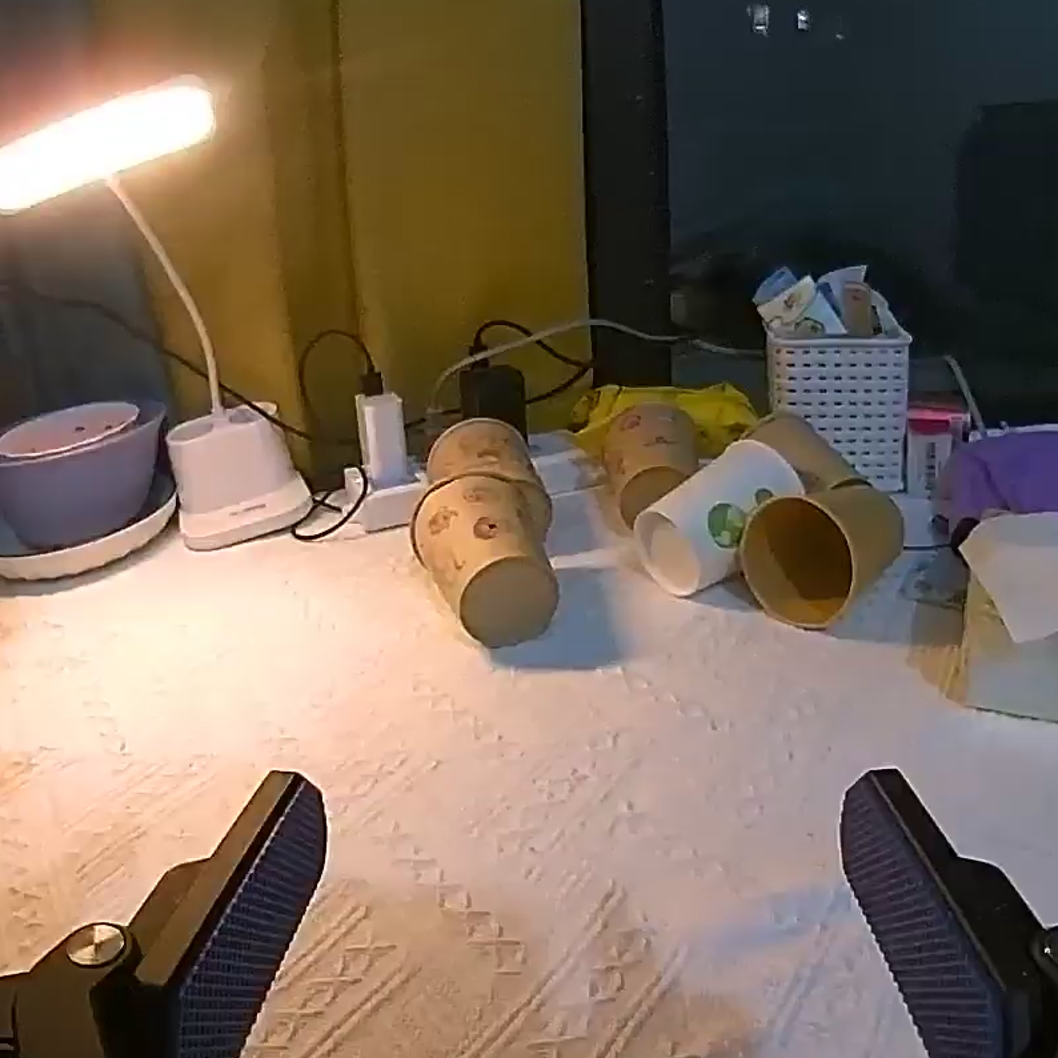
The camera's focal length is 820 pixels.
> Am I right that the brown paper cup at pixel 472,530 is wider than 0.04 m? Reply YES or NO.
YES
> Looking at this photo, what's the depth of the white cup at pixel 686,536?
The camera is 0.430 m from the white cup at pixel 686,536.
